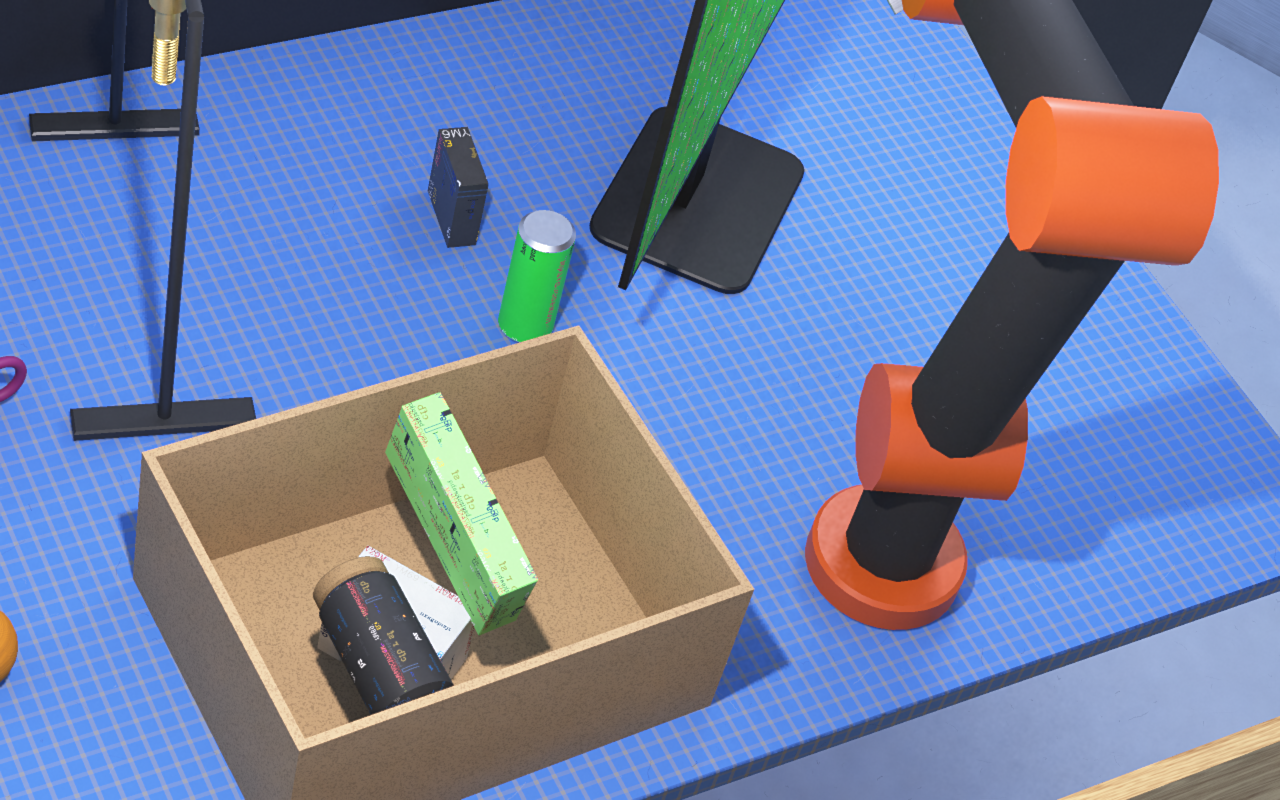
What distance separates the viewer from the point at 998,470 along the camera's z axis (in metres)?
2.14

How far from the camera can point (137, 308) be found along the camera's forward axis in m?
2.35

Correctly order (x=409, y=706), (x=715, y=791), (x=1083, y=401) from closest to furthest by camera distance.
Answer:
(x=409, y=706), (x=1083, y=401), (x=715, y=791)

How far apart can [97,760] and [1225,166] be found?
263.5 cm

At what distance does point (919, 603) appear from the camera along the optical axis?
225.5 centimetres

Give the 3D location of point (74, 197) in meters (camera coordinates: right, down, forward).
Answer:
(-0.535, -0.192, 2.423)

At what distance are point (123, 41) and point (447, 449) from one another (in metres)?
0.60

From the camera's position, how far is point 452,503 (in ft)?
6.71

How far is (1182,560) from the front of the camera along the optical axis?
2.39 metres

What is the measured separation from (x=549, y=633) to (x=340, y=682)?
189mm

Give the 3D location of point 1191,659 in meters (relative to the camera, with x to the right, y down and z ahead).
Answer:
(0.752, 0.354, 3.493)

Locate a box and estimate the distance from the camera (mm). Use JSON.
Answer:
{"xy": [457, 187], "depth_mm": 2415}

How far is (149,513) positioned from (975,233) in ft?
3.18

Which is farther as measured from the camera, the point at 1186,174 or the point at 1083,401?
the point at 1083,401

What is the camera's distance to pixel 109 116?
247.4 centimetres

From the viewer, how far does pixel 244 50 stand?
259.7cm

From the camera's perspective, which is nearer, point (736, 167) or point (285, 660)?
point (285, 660)

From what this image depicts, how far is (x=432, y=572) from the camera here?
2.22 m
